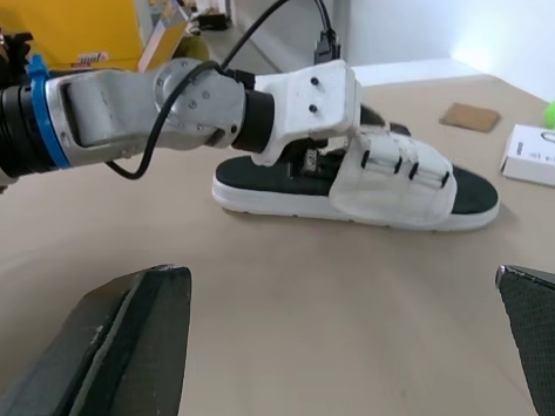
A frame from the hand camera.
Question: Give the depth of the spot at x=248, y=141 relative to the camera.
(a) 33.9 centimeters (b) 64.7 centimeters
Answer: a

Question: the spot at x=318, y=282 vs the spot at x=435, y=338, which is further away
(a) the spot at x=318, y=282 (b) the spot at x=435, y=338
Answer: a

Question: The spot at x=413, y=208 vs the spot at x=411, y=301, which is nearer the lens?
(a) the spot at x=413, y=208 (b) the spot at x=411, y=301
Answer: b

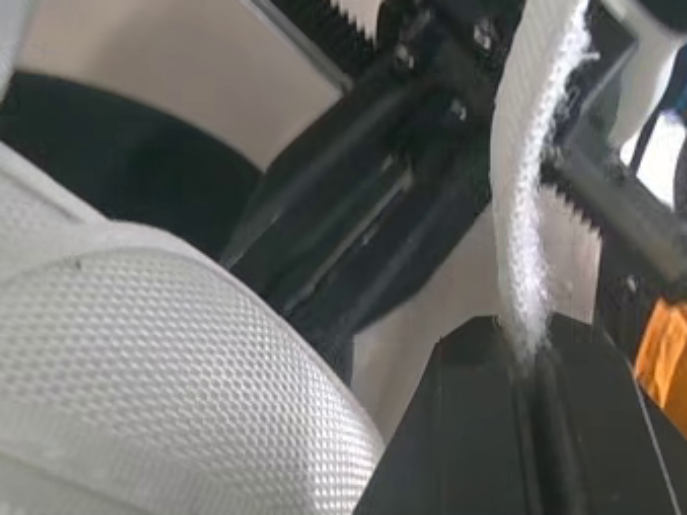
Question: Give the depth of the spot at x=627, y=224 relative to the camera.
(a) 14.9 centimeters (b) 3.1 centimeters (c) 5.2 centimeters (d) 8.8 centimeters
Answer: a

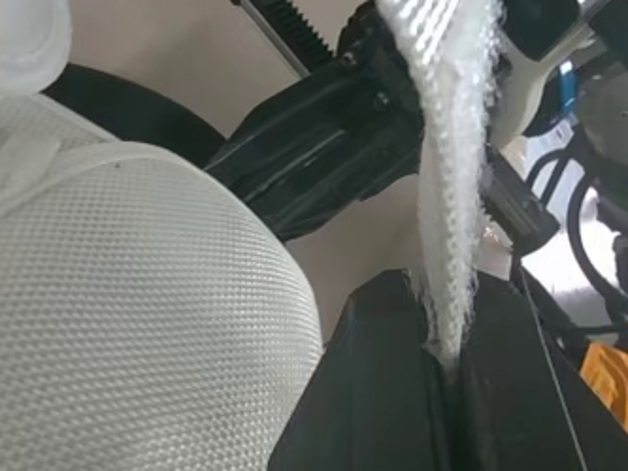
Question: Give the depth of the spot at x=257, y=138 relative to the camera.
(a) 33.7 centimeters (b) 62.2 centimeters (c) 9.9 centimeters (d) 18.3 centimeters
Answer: d

